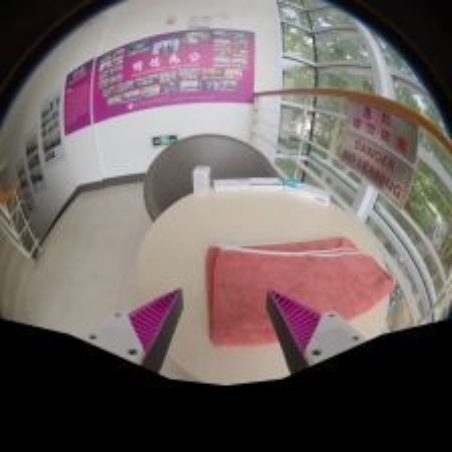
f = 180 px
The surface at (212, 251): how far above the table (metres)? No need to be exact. 0.02 metres
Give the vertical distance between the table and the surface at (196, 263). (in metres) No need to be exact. 0.00 metres
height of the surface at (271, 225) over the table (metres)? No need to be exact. 0.00 metres
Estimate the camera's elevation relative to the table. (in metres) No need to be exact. 0.25 metres
